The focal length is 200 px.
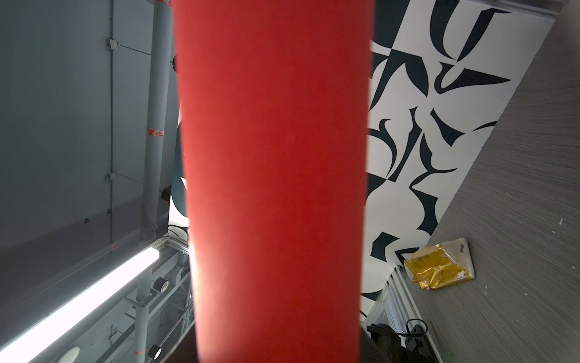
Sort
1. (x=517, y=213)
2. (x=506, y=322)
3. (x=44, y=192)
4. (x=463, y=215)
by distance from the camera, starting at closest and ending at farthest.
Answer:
1. (x=506, y=322)
2. (x=517, y=213)
3. (x=463, y=215)
4. (x=44, y=192)

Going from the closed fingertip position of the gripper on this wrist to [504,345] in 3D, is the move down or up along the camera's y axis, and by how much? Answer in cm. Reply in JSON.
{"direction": "down", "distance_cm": 20.1}

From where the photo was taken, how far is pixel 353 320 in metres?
0.074

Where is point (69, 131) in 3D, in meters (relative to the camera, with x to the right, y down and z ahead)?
(-2.107, -0.491, 2.037)

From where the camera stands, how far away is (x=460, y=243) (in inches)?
18.18

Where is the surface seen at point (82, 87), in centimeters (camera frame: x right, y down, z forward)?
(-200.0, -91.3, 206.2)

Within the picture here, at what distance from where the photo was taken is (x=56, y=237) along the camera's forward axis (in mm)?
2125

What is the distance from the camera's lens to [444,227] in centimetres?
56.0

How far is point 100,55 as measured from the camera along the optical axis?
7.017ft

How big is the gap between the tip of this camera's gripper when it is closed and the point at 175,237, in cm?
96.5

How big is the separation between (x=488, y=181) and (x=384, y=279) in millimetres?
455

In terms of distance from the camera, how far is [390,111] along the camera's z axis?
1.975 feet

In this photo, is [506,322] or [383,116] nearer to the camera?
[506,322]

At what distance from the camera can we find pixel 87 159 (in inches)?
88.57

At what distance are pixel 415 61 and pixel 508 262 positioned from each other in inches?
19.03

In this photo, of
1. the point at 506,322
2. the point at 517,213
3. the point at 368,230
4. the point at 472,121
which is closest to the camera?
the point at 506,322

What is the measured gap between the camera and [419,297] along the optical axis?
1.872ft

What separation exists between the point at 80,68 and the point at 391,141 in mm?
2861

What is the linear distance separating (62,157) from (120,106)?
778 millimetres

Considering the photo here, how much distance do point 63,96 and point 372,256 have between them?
2.872 m

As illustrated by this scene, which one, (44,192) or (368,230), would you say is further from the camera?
(44,192)

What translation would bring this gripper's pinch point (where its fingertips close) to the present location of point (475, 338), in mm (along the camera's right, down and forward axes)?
(377, 228, 295)

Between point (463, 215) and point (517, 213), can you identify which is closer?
point (517, 213)

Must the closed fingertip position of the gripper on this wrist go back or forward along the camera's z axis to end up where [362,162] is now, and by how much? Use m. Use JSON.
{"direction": "back", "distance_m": 0.027}

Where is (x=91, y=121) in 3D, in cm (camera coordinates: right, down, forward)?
(-204.0, -62.6, 220.6)

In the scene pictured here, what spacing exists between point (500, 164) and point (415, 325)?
1.368 ft

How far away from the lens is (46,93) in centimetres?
182.1
